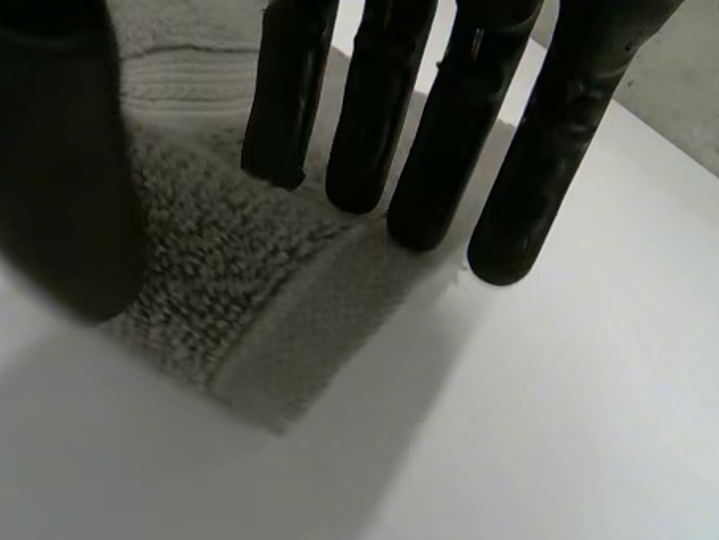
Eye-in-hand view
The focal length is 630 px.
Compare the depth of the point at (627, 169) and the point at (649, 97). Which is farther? the point at (649, 97)
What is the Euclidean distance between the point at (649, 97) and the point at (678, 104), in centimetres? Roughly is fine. around 2 cm
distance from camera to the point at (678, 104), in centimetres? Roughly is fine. around 57 cm
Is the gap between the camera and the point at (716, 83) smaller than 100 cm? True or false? true
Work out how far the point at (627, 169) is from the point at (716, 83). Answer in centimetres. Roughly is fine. around 14 cm
